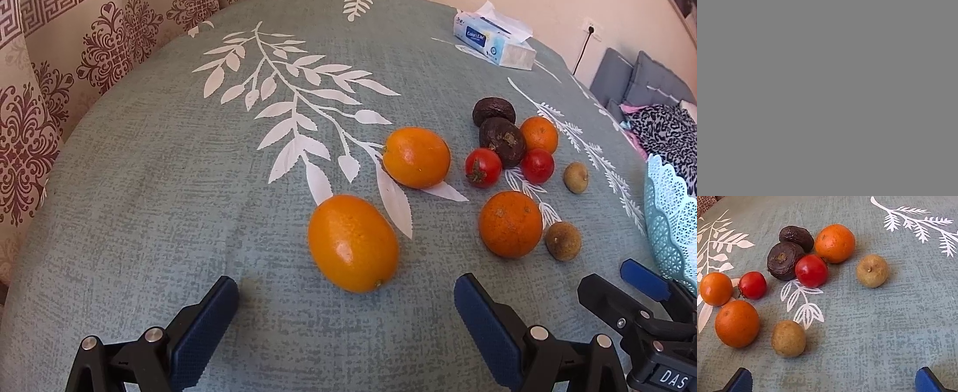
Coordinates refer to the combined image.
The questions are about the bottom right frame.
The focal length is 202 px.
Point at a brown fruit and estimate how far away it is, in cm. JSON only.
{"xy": [788, 338], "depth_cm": 13.1}
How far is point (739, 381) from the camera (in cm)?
9.2
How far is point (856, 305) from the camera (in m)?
0.160
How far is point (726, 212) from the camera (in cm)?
40.2
